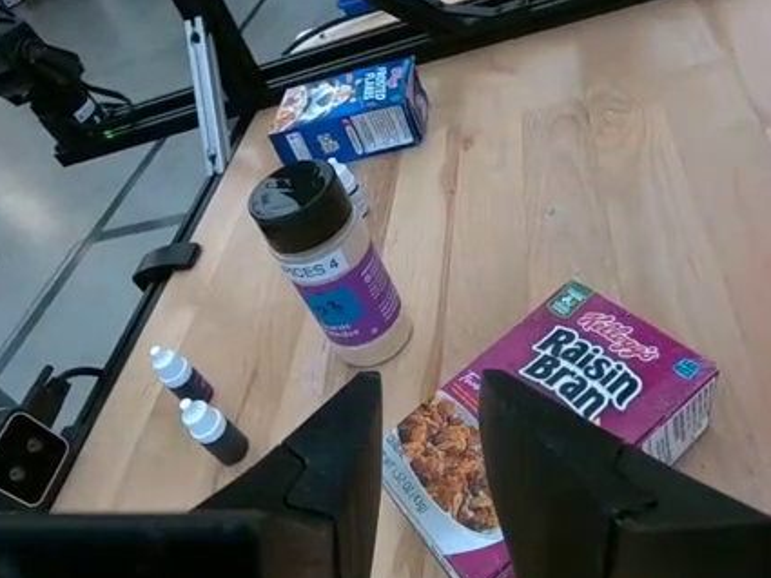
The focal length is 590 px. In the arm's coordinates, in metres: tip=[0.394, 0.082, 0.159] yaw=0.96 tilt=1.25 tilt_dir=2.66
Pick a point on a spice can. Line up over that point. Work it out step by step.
Spice can: pixel (329, 261)
Where the gripper would land: below the picture
Error right in the picture ≈ -0.057 m
Error up in the picture ≈ 0.147 m
Picture right, in the arm's axes = (cos(yaw), sin(yaw)) = (cos(0.96), sin(0.96)) = (0.574, 0.819)
Picture up, in the arm's axes = (-sin(yaw), cos(yaw)) = (-0.819, 0.574)
Move = error right × picture right + error up × picture up = -0.057 × (0.574, 0.819) + 0.147 × (-0.819, 0.574) = (-0.153, 0.038) m
Goal = tip + move = (0.394, 0.082) + (-0.153, 0.038) = (0.241, 0.120) m
Distance to move = √((-0.153)² + 0.038²) = 0.158 m
Already lined up (within 0.02 m)? 0.158 ≥ 0.02, so no
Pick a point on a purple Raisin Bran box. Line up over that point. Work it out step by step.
Purple Raisin Bran box: pixel (586, 366)
Where the gripper would land: below the picture
Error right in the picture ≈ 0.038 m
Error up in the picture ≈ 0.084 m
Picture right, in the arm's axes = (cos(yaw), sin(yaw)) = (cos(0.96), sin(0.96)) = (0.574, 0.819)
Picture up, in the arm's axes = (-sin(yaw), cos(yaw)) = (-0.819, 0.574)
Move = error right × picture right + error up × picture up = 0.038 × (0.574, 0.819) + 0.084 × (-0.819, 0.574) = (-0.047, 0.079) m
Goal = tip + move = (0.394, 0.082) + (-0.047, 0.079) = (0.347, 0.161) m
Distance to move = √((-0.047)² + 0.079²) = 0.092 m
Already lined up (within 0.02 m)? 0.092 ≥ 0.02, so no
